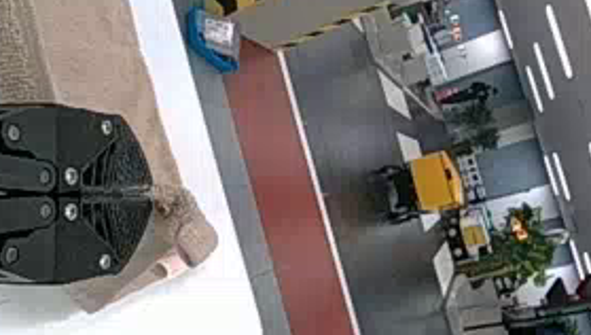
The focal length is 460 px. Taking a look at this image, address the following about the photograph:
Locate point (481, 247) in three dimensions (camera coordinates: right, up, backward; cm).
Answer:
(342.9, -146.5, -830.7)

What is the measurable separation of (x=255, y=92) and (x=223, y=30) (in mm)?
518

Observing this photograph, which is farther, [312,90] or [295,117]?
[312,90]

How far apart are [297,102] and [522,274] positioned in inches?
256.02

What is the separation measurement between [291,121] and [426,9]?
891.0 centimetres

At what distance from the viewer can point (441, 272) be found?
6.77m

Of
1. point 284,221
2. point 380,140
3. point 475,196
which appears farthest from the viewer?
point 475,196

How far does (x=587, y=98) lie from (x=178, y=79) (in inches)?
316.64

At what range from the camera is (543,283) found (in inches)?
306.59

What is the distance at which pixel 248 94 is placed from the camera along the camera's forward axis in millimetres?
2574

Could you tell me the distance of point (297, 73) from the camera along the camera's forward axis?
11.350ft

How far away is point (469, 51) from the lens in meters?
14.10

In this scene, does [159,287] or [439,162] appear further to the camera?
[439,162]

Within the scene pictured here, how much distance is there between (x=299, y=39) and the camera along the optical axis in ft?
9.76

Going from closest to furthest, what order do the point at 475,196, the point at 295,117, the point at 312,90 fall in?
the point at 295,117, the point at 312,90, the point at 475,196

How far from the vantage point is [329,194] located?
3.30 m

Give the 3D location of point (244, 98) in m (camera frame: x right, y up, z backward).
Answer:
(-0.272, 0.367, -2.499)

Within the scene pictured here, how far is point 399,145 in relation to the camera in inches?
261.60

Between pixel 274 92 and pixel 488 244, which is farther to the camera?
pixel 488 244

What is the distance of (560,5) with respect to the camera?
7001 mm

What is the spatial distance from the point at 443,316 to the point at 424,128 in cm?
514.0

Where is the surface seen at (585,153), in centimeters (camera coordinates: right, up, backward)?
(523.5, 24.8, -815.2)

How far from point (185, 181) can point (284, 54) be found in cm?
297.0
